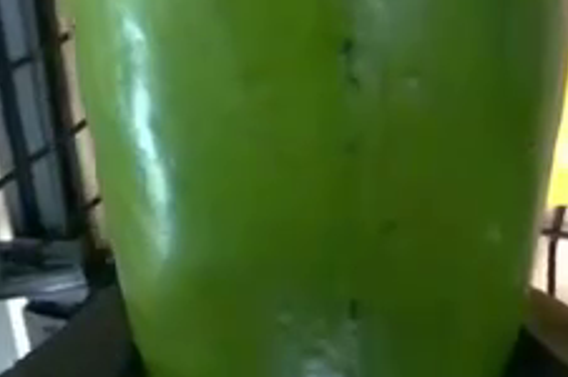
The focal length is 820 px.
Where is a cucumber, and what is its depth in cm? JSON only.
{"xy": [310, 96], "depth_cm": 6.4}
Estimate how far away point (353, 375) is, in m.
0.074
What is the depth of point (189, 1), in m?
0.063
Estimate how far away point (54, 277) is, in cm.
26.9
